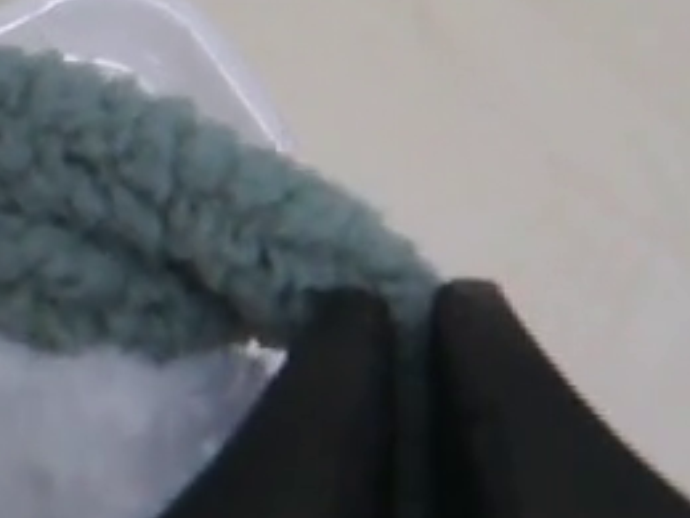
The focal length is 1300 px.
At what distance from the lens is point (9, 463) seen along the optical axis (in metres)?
0.13

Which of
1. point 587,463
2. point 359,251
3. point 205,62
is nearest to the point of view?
point 587,463

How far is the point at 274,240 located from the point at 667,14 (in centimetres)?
23.9

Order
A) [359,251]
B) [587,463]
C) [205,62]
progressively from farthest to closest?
[205,62]
[359,251]
[587,463]

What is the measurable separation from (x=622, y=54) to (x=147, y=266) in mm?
227

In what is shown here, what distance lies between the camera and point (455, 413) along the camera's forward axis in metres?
0.10

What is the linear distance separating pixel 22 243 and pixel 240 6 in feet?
0.66

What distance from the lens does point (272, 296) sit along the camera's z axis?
12.3 centimetres

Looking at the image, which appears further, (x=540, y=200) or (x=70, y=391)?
(x=540, y=200)

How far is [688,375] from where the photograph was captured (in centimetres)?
31.0

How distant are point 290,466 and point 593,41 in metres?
0.26

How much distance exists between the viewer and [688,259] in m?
0.32

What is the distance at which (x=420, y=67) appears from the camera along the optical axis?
320 mm

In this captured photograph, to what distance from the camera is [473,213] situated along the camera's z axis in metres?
0.31

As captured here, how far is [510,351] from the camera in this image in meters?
0.10

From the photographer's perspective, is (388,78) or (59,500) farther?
(388,78)

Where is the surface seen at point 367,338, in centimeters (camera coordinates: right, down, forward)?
(0.2, 0.6, 10.6)

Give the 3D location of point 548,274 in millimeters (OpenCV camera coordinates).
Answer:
(48, 4, 311)

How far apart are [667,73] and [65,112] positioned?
0.771 feet

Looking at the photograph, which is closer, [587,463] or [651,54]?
[587,463]

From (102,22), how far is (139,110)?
19.0cm

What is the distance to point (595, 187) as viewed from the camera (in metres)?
0.32

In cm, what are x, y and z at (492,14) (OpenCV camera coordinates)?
(3.8, -6.2, 32.7)
